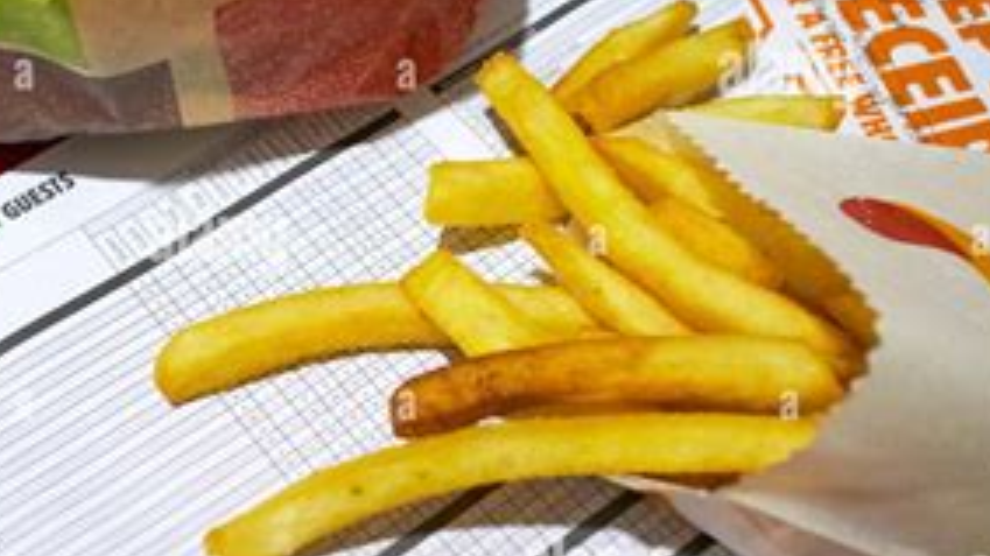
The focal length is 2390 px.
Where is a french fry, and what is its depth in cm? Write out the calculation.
Location: (488, 470)
Endpoints: (208, 540), (809, 421)
Size in the image = √((809 − 208)² + (540 − 421)²) = 613 px
Real size ≈ 8.6 cm
Distance = focal length × real size / size in the image = 2390 × 8.6 / 613 = 33.5 cm
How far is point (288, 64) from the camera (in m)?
0.376
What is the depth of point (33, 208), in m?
0.388
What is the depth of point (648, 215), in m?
0.341
